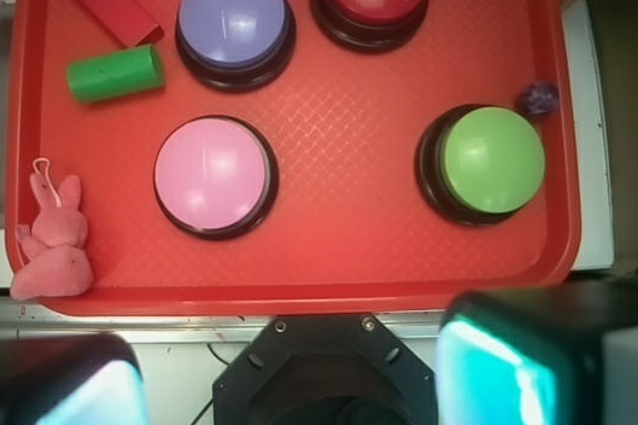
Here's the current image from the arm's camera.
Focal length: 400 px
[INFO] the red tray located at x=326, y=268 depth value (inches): 11
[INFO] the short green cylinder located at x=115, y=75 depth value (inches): 10
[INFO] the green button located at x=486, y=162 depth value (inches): 10
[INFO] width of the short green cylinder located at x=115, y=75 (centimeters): 3
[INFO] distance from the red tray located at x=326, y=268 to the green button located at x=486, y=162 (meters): 0.13
